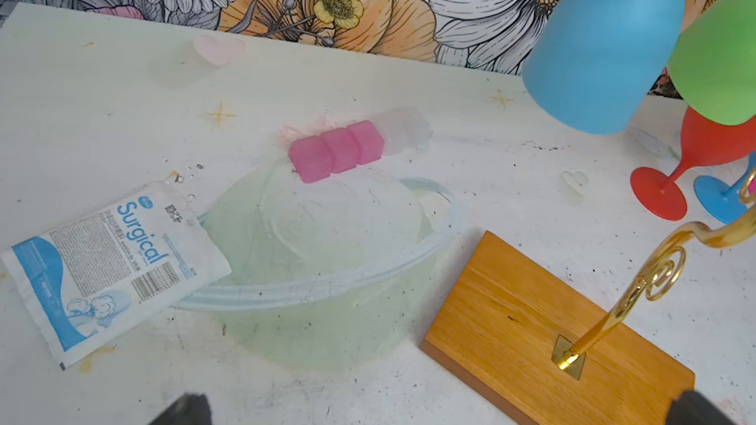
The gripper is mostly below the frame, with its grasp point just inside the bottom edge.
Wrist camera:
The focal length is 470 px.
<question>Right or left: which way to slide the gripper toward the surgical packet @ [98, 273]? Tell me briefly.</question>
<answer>Left, judging by the image.</answer>
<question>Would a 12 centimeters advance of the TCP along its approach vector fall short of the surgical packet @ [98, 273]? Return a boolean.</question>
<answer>True</answer>
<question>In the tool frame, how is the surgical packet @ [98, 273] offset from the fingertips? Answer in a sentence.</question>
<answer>Move 24.2 centimeters left, 12.9 centimeters down and 19.8 centimeters forward.</answer>
